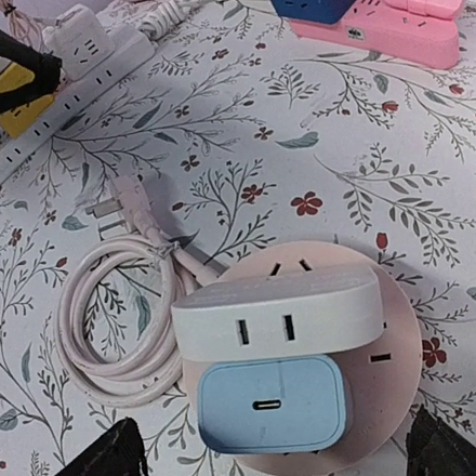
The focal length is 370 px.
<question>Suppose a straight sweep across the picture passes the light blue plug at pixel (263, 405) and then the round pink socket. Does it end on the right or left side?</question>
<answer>right</answer>
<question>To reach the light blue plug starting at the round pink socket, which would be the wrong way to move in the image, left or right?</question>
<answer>right</answer>
